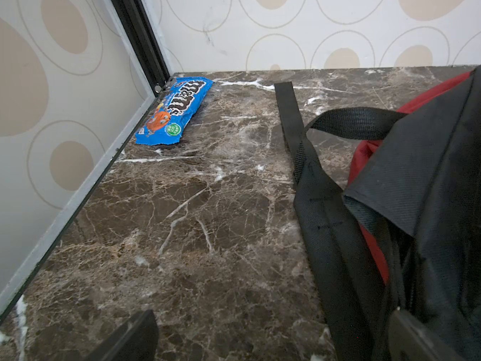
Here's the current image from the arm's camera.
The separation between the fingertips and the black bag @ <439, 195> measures 116 mm.
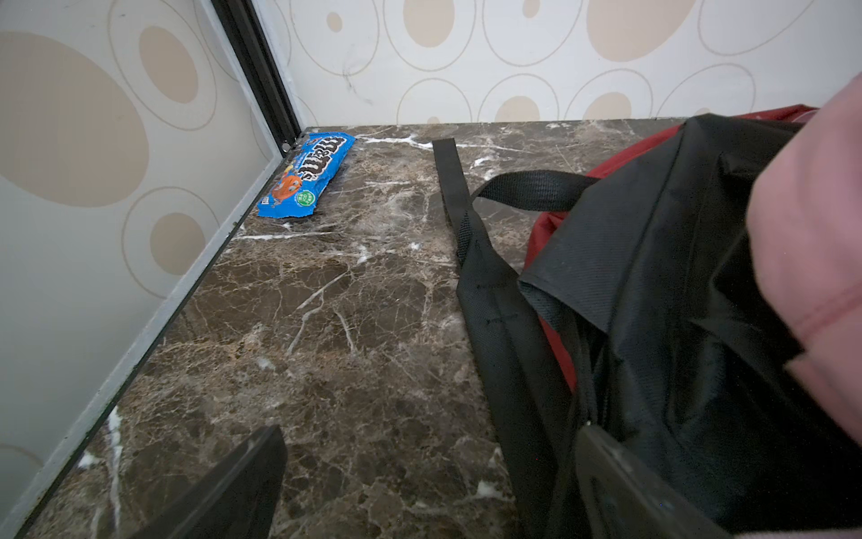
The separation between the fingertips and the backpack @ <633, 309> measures 103 mm.
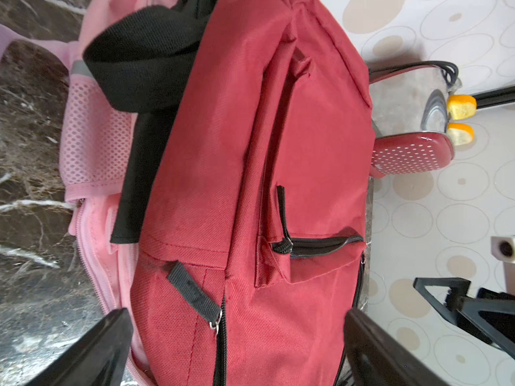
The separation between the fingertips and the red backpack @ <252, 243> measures 71 mm.
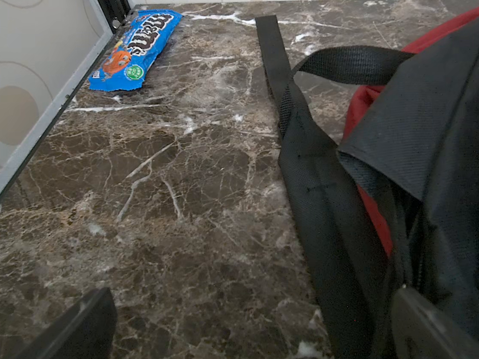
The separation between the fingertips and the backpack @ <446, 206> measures 95 mm.
